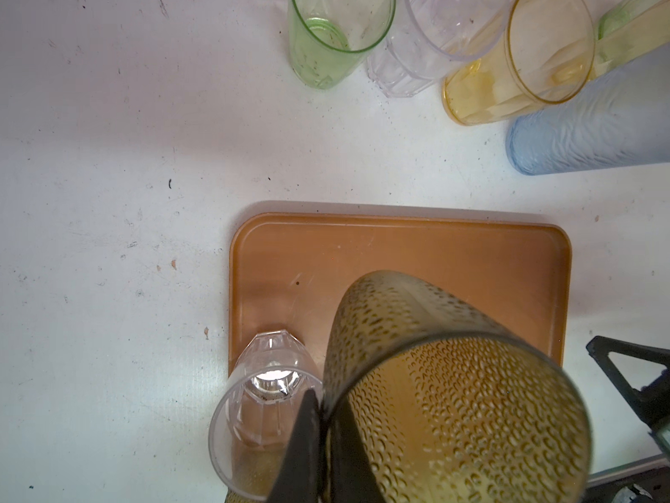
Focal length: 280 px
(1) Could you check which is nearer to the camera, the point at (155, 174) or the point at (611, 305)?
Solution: point at (155, 174)
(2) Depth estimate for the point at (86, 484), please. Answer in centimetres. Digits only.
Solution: 23.5
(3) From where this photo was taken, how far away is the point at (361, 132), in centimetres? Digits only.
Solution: 27.6
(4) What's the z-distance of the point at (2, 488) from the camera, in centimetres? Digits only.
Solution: 21.9
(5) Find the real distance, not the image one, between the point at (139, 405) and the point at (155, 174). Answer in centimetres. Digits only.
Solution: 18.7
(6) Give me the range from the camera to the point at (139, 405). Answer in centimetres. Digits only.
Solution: 24.1
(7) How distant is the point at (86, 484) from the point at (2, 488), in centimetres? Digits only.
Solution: 5.8
